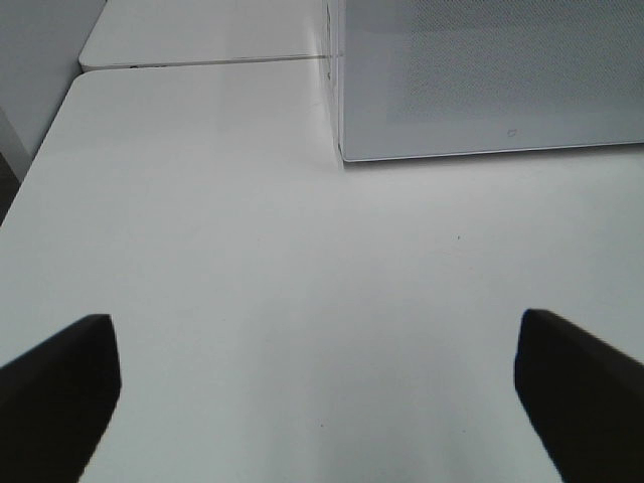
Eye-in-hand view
When you look at this picture and think about how far things are from the camera, which would you say is nearer, the point at (59, 106) or the point at (515, 296)?
point at (515, 296)

Of the point at (591, 154) and the point at (282, 348), which has the smaller depth?
point at (282, 348)

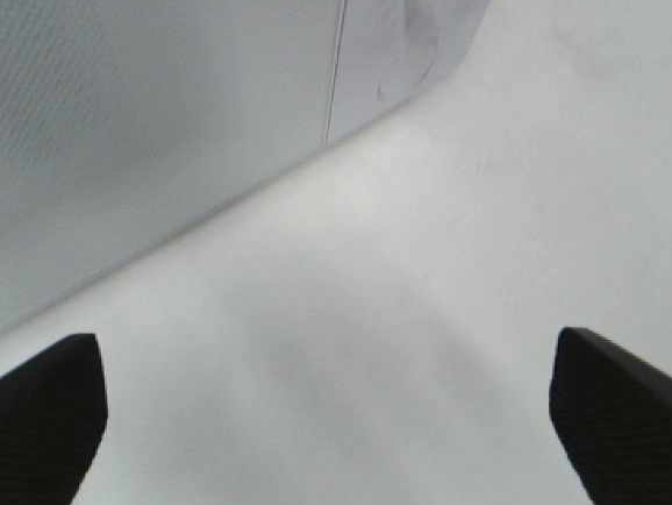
When you look at this picture and think about how far things are from the camera, which would you say is nearer, the point at (474, 91) or the point at (126, 210)?
point at (126, 210)

Of the point at (645, 190) and the point at (254, 168), which has the smaller depth?
point at (254, 168)

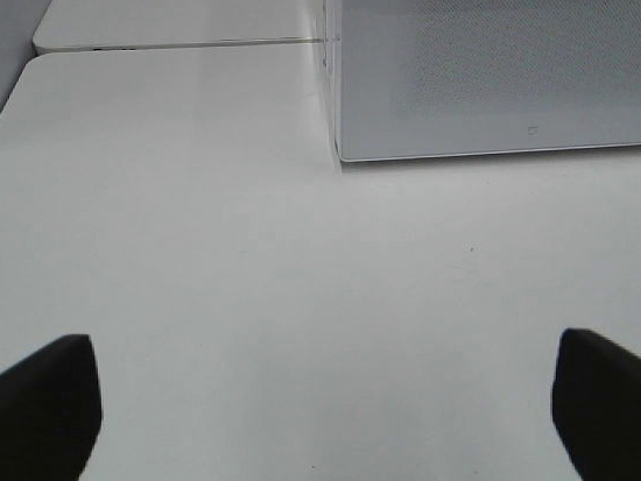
When you look at this picture and think about how far things are from the camera, which would you say is nearer, the point at (1, 118) or the point at (184, 438)?
point at (184, 438)

